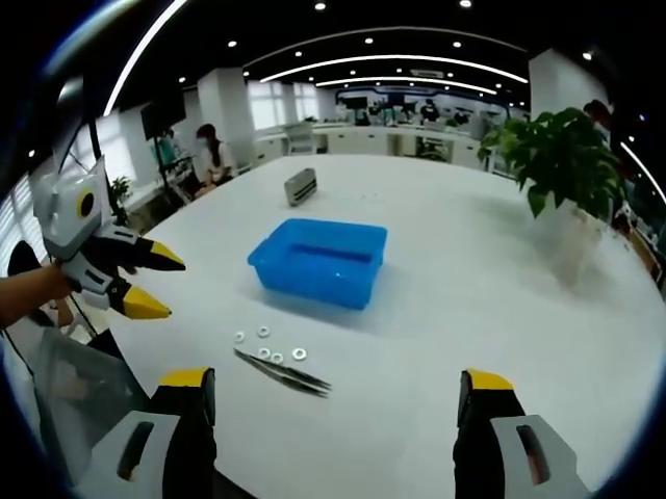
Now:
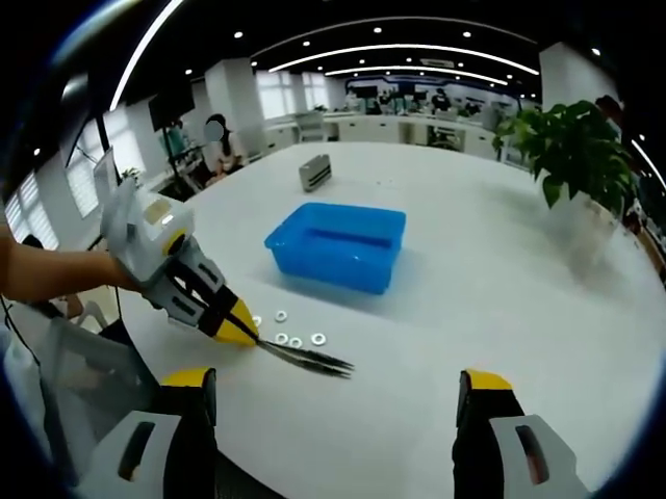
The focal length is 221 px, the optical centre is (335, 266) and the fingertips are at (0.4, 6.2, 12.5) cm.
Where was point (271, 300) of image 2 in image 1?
[254, 316]
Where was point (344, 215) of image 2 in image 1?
[327, 231]
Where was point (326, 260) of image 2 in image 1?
[306, 277]
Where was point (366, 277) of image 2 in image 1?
[347, 292]
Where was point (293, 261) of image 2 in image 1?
[276, 278]
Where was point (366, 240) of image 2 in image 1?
[348, 256]
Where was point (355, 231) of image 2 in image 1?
[337, 246]
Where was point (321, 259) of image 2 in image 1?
[301, 276]
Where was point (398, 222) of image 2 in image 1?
[379, 238]
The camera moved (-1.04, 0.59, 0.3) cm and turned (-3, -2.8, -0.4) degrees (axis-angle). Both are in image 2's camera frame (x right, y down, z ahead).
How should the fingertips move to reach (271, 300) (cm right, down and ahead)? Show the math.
In image 1: (254, 316)
Lens distortion: small
Without the rotation = (254, 316) rotated by (3, 2.8, 0.4) degrees = (267, 303)
Disparity in x = 267 - 271 = -4 px, too small to triangulate
Depth by eye ≈ 27.3 cm
Right of the camera ≈ -8.3 cm
Down from the camera ≈ 4.5 cm
From the fingertips = (right, down, depth) - fingertips = (-8.3, 4.5, 27.3) - (0.4, 6.2, 12.5) = (-8.7, -1.7, 14.8) cm
Would the fingertips close on that exact spot? no
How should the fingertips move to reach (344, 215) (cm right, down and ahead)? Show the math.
In image 1: (327, 231)
Lens distortion: small
Without the rotation = (327, 231) rotated by (3, 2.8, 0.4) degrees = (338, 219)
Disparity in x = 338 - 344 = -6 px, too small to triangulate
Depth by eye ≈ 33.7 cm
Right of the camera = (x - centre x) * depth / focal length = (344 - 335) * 33.7 / 221 = 1.4 cm
Down from the camera = (y - centre y) * depth / focal length = (215 - 266) * 33.7 / 221 = -7.8 cm
From the fingertips = (right, down, depth) - fingertips = (1.4, -7.8, 33.7) - (0.4, 6.2, 12.5) = (1.0, -14.0, 21.2) cm
Would the fingertips close on that exact spot? no
